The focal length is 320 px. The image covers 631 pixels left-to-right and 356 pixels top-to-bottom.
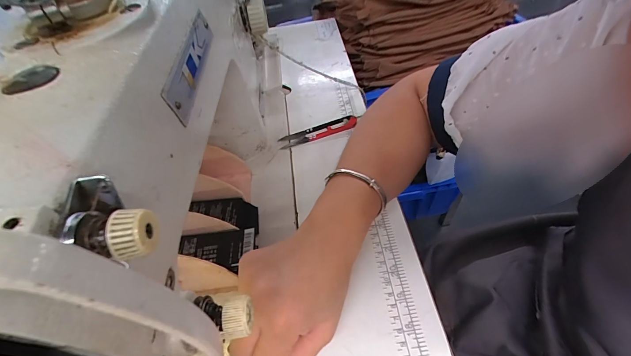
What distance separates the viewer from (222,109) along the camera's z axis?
1.093 ft

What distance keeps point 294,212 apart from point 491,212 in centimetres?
101.2

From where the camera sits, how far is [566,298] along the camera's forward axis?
352mm

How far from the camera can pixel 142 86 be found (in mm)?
151

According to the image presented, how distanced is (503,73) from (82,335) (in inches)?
12.79

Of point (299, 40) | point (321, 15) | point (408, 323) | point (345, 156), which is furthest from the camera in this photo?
point (321, 15)

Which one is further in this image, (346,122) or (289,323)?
(346,122)

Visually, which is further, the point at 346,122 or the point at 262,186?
the point at 346,122

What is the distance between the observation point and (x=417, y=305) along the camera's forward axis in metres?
0.274

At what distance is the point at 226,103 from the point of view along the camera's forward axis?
32.7 centimetres

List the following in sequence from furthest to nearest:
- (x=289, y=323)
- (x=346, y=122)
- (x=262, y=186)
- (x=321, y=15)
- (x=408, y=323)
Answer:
(x=321, y=15) → (x=346, y=122) → (x=262, y=186) → (x=408, y=323) → (x=289, y=323)

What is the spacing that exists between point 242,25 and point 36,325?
1.149 feet

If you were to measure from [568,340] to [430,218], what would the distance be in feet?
2.452

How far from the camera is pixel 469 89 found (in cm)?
29.6

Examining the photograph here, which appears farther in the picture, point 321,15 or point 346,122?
point 321,15

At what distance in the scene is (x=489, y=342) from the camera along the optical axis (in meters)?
0.366

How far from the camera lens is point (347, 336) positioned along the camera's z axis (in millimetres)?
263

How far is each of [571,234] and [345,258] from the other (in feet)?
1.119

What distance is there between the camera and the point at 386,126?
0.334 m

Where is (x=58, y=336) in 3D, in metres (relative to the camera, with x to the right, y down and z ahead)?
(-0.073, 0.045, 0.090)

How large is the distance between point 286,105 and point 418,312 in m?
0.332

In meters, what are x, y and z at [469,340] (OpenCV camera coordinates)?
(0.182, 0.191, 0.371)

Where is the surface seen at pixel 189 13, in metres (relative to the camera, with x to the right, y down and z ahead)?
(-0.086, -0.112, 0.216)
